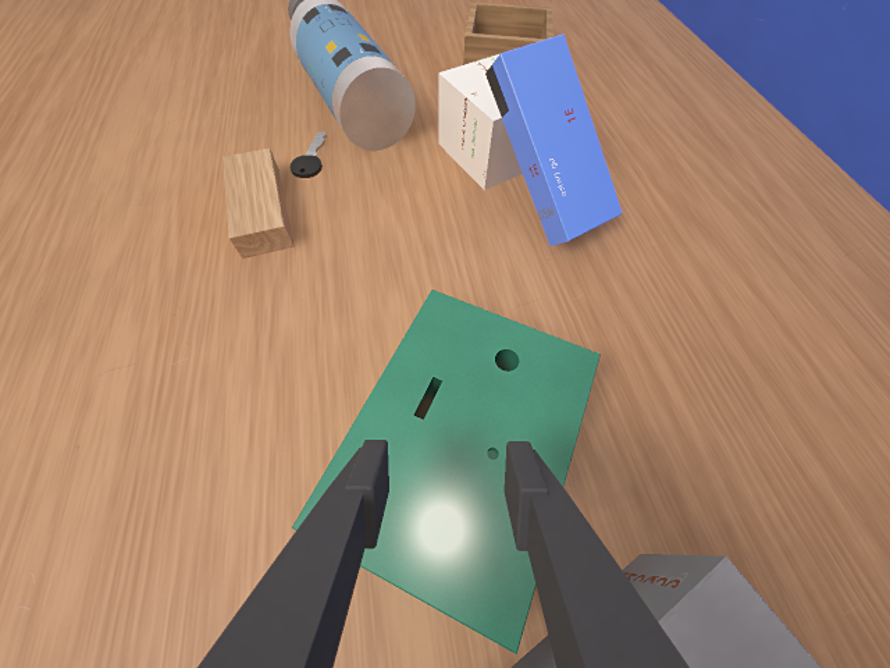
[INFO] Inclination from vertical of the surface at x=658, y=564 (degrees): 0°
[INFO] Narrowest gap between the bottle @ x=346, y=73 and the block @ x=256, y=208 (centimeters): 4.8 centimetres
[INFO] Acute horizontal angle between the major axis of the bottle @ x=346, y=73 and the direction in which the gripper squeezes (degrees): 62°
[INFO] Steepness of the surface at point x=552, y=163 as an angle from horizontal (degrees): 38°
